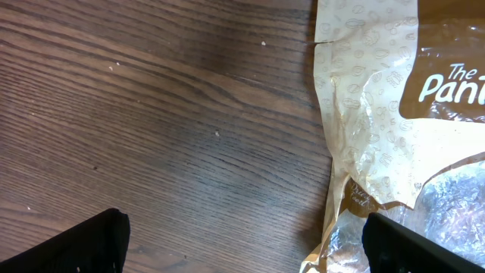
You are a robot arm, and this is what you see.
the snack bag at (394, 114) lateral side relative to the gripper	right
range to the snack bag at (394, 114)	4.7 in
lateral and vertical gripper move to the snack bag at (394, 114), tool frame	right 2.9 in, then up 1.2 in
